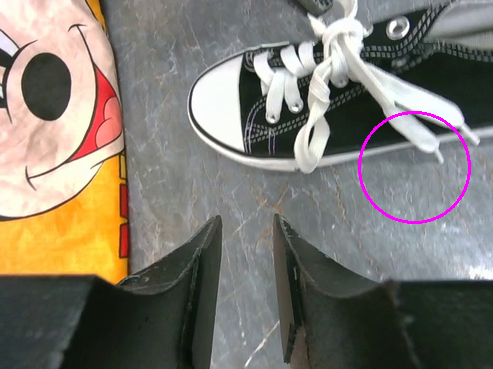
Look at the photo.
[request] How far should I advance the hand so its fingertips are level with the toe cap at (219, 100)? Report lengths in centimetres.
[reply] 10.6 cm
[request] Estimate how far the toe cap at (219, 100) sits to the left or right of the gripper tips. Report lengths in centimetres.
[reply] 2.1 cm left
